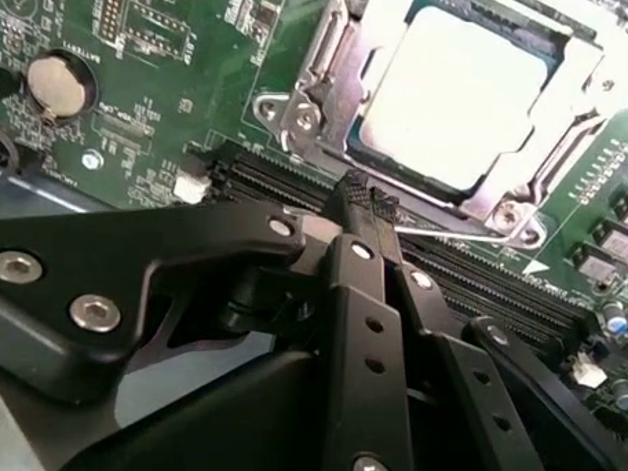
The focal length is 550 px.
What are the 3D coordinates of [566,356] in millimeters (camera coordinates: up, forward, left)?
(-42, 187, -87)

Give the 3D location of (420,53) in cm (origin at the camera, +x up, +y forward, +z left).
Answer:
(4.9, 14.8, -2.9)

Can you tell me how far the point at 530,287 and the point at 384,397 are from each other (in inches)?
5.06

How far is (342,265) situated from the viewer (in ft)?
0.355

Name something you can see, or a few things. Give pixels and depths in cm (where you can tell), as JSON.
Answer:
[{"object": "green motherboard", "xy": [138, 7], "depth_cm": 16.5}, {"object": "silvery cpu cover", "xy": [572, 142], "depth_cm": 15.3}, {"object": "coin battery", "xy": [61, 84], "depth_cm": 17.6}, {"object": "thin wire lever", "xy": [462, 236]}]

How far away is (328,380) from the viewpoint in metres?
0.075

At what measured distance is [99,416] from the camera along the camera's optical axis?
7.0cm

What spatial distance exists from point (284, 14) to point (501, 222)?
3.56 inches

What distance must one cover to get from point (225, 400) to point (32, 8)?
0.510 feet

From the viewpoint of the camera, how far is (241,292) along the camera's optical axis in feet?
0.348

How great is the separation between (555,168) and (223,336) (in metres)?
0.111

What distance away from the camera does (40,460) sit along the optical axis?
6.2cm

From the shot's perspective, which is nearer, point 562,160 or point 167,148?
point 562,160

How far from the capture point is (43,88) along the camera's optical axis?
179 millimetres

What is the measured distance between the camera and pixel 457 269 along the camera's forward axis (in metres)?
0.188

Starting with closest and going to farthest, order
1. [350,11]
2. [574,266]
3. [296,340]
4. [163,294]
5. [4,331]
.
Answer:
[4,331] → [163,294] → [296,340] → [350,11] → [574,266]

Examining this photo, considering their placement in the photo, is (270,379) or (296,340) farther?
(296,340)

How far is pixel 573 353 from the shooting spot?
0.607 feet
